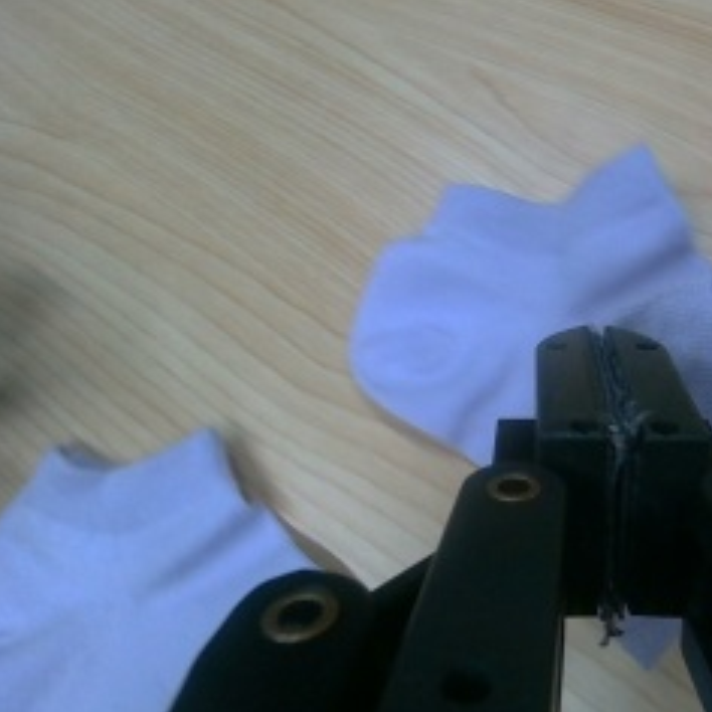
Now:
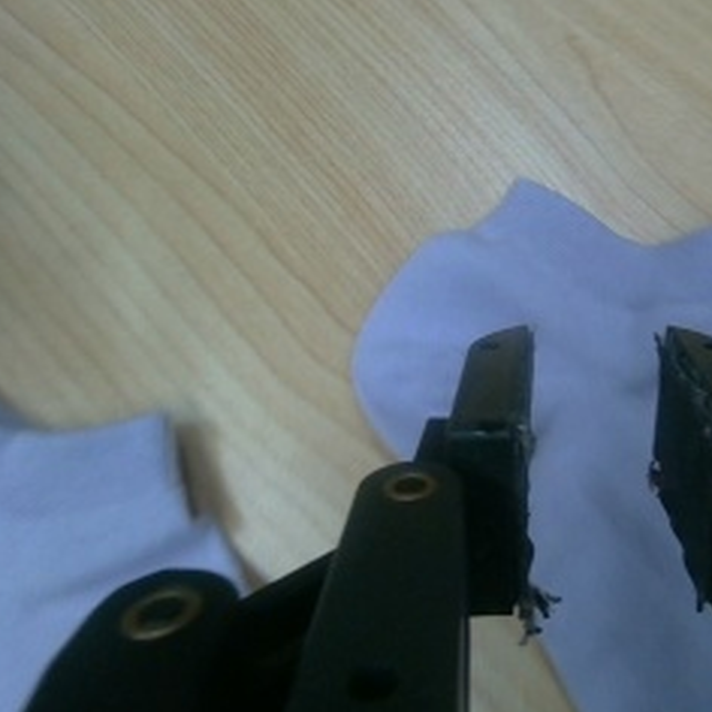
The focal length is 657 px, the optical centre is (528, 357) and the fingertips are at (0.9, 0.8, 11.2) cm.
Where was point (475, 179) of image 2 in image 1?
[418, 196]
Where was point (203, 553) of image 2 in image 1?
[262, 529]
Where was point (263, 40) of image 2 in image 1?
[242, 141]
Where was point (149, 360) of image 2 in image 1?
[198, 399]
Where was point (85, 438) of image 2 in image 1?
[158, 463]
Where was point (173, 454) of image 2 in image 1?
[225, 460]
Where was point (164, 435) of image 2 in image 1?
[214, 444]
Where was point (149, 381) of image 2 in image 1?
[200, 414]
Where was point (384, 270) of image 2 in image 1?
[360, 282]
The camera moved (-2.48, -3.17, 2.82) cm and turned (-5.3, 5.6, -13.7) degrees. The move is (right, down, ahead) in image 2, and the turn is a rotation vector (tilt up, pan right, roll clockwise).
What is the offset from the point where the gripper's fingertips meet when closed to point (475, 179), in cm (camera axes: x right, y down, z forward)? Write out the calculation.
Same point in image 1: (418, 196)
Lens distortion: small
Corrected for the turn = (418, 196) rotated by (5.3, -5.6, 13.7) degrees = (398, 96)
Disparity in y = 96 − 179 = -83 px
Pixels from centre = 96 − 357 = -261 px
Depth = (focal length × move down − pixels from centre × move ahead) / disparity = (657 × (-3.17) − (-261) × 2.82) / (-83) = (-2082.69 − (-736.02)) / (-83) = -1346.67 / (-83) = 16.2 cm
Right of the camera = (x − centre x) × depth / focal length = (475 − 528) × 16.2 / 657 = -1.3 cm
Down from the camera = (y − centre y) × depth / focal length = (179 − 357) × 16.2 / 657 = -4.4 cm
From the fingertips = (right, down, depth) − fingertips = (-1.3, -4.4, 16.2) − (0.9, 0.8, 11.2) = (-2.2, -5.2, 5.0) cm
Would the fingertips close on that exact spot? no
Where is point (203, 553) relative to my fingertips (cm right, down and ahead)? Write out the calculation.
Same point in image 1: (262, 529)
Lens distortion: small
Corrected for the turn = (262, 529) rotated by (5.3, -5.6, 13.7) degrees = (162, 395)
Disparity in y = 395 − 553 = -158 px
Pixels from centre = 395 − 357 = 38 px
Depth = (focal length × move down − pixels from centre × move ahead) / disparity = (657 × (-3.17) − 38 × 2.82) / (-158) = (-2082.69 − 107.16) / (-158) = -2189.85 / (-158) = 13.9 cm
Right of the camera = (x − centre x) × depth / focal length = (203 − 528) × 13.9 / 657 = -6.9 cm
Down from the camera = (y − centre y) × depth / focal length = (553 − 357) × 13.9 / 657 = 4.1 cm
From the fingertips = (right, down, depth) − fingertips = (-6.9, 4.1, 13.9) − (0.9, 0.8, 11.2) = (-7.8, 3.3, 2.7) cm
Would the fingertips close on that exact spot? no
